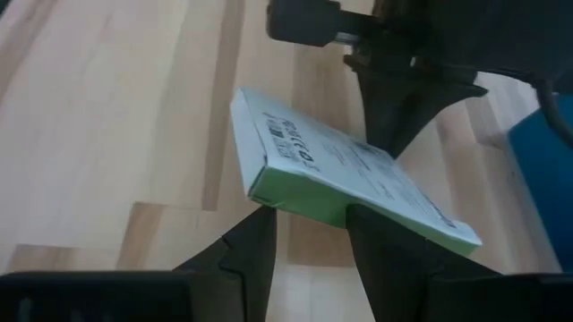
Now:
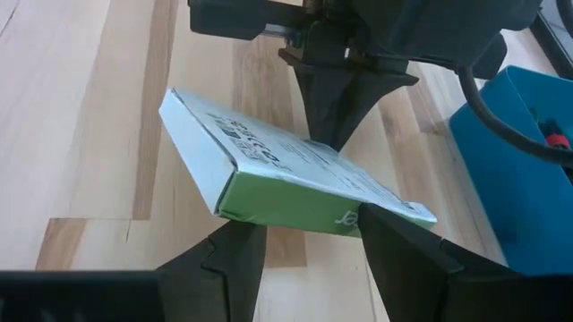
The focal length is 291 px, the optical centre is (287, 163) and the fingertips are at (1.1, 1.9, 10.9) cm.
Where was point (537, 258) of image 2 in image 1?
out of view
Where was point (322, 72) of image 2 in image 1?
[387, 79]
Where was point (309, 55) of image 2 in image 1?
[375, 62]
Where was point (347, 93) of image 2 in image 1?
[410, 101]
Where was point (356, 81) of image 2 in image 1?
[420, 90]
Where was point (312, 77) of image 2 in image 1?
[375, 83]
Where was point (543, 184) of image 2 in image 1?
out of view
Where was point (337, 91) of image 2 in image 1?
[399, 98]
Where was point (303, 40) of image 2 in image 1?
[370, 48]
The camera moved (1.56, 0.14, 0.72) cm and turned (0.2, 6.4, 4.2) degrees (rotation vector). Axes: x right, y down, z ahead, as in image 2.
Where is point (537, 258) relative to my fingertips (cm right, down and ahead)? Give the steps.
Match in image 1: out of view, so can't triangulate
Depth by eye ~ 21.8 cm
Right of the camera ~ 19.0 cm
Down from the camera ~ 7.2 cm
Offset = (right, down, depth) - fingertips = (19.0, 7.2, 21.8) - (1.1, 1.9, 10.9) = (17.9, 5.3, 10.9) cm
Between the fingers? no
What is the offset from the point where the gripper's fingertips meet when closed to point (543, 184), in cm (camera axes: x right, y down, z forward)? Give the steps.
Match in image 1: out of view, so can't triangulate
Depth by eye ~ 21.3 cm
Right of the camera ~ 19.0 cm
Down from the camera ~ 1.6 cm
Offset = (right, down, depth) - fingertips = (19.0, 1.6, 21.3) - (1.1, 1.9, 10.9) = (17.9, -0.3, 10.4) cm
Between the fingers? no
